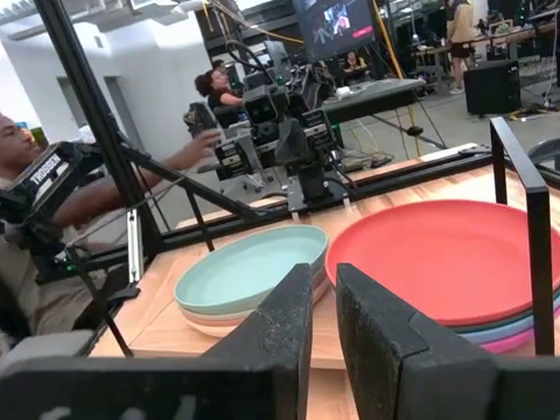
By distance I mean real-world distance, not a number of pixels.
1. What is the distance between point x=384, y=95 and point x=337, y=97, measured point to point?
0.5 feet.
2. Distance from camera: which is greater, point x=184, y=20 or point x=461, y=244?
Point x=184, y=20.
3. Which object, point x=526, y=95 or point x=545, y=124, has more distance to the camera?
Point x=526, y=95.
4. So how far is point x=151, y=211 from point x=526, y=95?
16.0 feet.
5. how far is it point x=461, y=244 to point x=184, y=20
15.8 feet.
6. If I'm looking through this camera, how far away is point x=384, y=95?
3.8 feet.
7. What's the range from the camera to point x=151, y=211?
2.6 feet.
